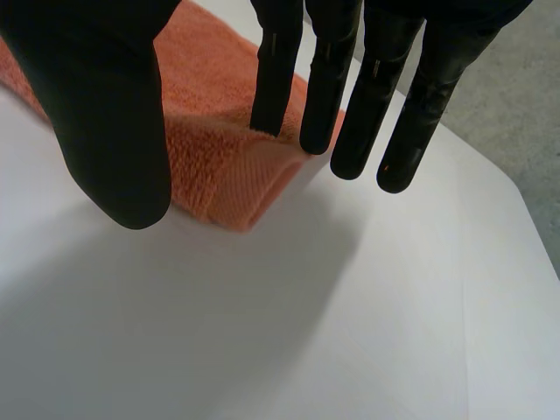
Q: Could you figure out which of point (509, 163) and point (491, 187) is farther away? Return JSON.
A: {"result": "point (509, 163)"}
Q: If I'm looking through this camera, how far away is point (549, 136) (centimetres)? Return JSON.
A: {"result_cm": 51.9}
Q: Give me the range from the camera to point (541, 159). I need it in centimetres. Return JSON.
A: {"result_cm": 53.5}
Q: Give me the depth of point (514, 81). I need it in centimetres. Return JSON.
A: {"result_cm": 50.8}
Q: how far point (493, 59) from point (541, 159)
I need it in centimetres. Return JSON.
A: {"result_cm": 17.4}
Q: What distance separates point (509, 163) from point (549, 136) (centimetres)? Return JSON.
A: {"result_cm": 6.3}
